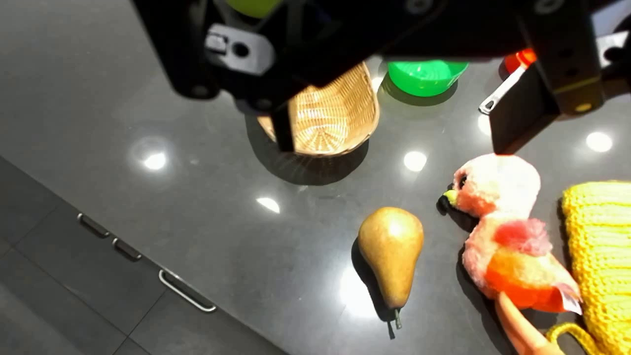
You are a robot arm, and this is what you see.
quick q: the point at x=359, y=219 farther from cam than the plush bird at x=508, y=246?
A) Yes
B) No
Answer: A)
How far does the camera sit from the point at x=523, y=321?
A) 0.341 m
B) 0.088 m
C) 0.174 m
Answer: A)
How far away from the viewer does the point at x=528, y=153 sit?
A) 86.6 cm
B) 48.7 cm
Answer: B)
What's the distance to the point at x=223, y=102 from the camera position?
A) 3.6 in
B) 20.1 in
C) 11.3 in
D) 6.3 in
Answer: B)
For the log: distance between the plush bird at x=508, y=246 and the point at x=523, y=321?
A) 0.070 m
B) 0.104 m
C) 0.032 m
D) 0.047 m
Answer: A)
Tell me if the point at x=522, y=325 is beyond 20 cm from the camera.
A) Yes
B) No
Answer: A)
